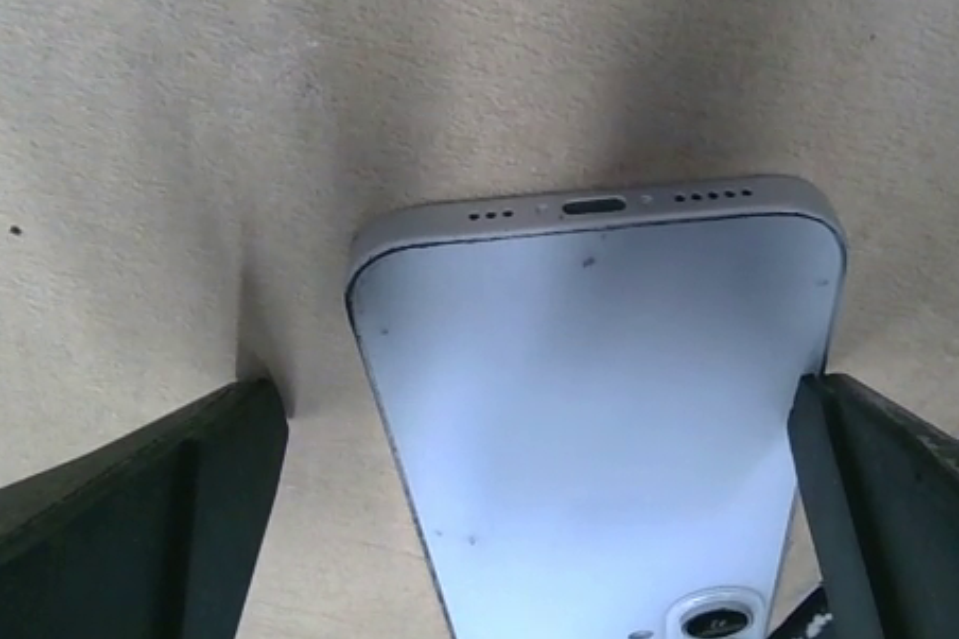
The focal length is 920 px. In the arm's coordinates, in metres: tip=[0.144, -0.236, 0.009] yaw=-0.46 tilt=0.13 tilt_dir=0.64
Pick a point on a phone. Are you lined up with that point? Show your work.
Phone: at (590, 325)
Spot straight below the gripper: (540, 394)
Gap right in the picture ~ 0.007 m
Gap up in the picture ~ 0.019 m
Picture right, in the arm's axes = (cos(yaw), sin(yaw)) = (cos(-0.46), sin(-0.46)) = (0.896, -0.444)
Picture up, in the arm's axes = (-sin(yaw), cos(yaw)) = (0.444, 0.896)
Move = gap right * picture right + gap up * picture up = 0.007 * (0.896, -0.444) + 0.019 * (0.444, 0.896) = (0.015, 0.014) m
Target = tip + move = (0.144, -0.236) + (0.015, 0.014) = (0.159, -0.222) m
Length of the move = sqrt(0.015**2 + 0.014**2) = 0.021 m
Lined up (within 0.02 m)? 0.021 >= 0.02, so no
